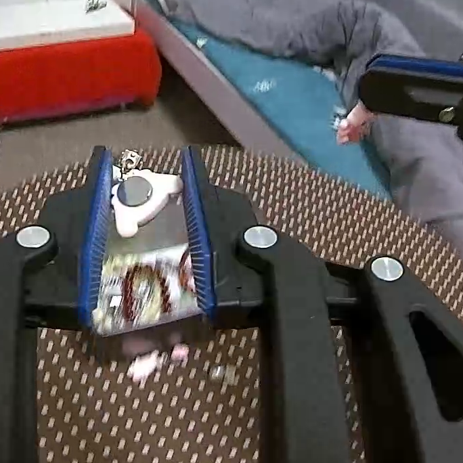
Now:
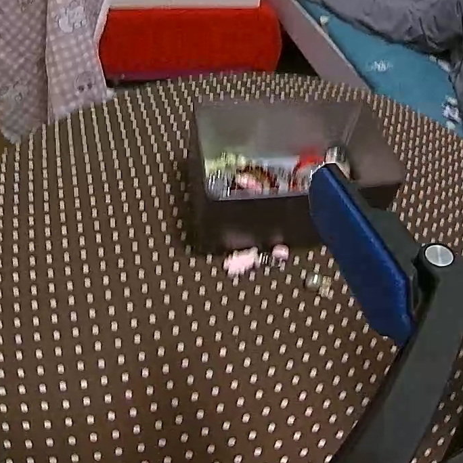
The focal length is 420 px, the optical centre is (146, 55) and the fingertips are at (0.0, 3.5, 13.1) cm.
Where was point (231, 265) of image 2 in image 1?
[135, 371]
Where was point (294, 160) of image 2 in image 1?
[181, 249]
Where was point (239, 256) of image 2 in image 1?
[141, 361]
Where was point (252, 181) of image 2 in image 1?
[142, 285]
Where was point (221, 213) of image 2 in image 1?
[113, 338]
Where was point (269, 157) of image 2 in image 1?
[157, 249]
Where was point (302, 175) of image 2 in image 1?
[191, 268]
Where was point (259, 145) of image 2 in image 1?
[146, 237]
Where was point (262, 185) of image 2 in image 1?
[152, 289]
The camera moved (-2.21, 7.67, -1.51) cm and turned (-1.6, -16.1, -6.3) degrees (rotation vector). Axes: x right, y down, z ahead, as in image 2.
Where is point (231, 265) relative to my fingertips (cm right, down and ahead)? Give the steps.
In image 1: (135, 371)
Lens distortion: too large to triangulate
Depth by eye ≈ 24.9 cm
Right of the camera ≈ 5.6 cm
Down from the camera ≈ 13.9 cm
From the fingertips = (right, down, depth) − fingertips = (5.6, 13.9, 24.9) − (0.0, 3.5, 13.1) = (5.6, 10.4, 11.8) cm
Is that point where the fingertips would close? no
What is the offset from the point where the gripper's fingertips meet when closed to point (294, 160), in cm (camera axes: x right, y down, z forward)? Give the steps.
In image 1: (181, 249)
Lens distortion: too large to triangulate
Depth by eye ≈ 33.9 cm
Right of the camera ≈ 12.7 cm
Down from the camera ≈ 9.1 cm
From the fingertips = (right, down, depth) − fingertips = (12.7, 9.1, 33.9) − (0.0, 3.5, 13.1) = (12.7, 5.6, 20.8) cm
Is that point where the fingertips would close? no
